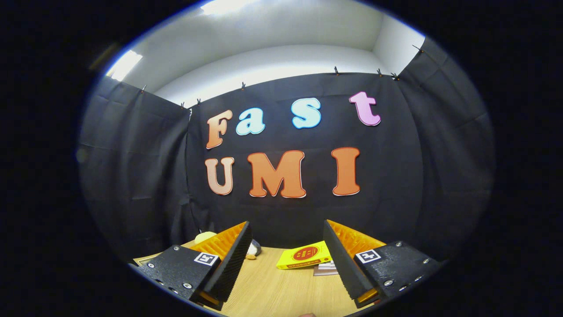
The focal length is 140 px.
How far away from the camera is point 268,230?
0.824 meters

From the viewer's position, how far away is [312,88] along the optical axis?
0.871 m

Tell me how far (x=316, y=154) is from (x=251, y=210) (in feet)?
1.873

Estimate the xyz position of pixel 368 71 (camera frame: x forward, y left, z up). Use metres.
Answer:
(0.854, -0.717, 0.935)

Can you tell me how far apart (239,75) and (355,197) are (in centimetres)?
157.0

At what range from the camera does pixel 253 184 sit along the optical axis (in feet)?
2.910

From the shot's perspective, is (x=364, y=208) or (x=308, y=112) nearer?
(x=364, y=208)

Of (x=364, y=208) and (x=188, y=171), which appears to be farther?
(x=188, y=171)

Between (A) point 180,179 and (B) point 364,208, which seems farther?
(A) point 180,179

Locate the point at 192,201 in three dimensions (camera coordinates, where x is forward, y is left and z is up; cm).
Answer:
(104.1, 82.8, -37.5)

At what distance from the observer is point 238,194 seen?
0.915 meters

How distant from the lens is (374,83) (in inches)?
29.88

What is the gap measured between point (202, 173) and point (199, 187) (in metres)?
0.144

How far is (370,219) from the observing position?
2.236 feet

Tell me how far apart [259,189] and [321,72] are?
1.166 metres

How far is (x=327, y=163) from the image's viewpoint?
0.786m

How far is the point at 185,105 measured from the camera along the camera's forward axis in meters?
1.292
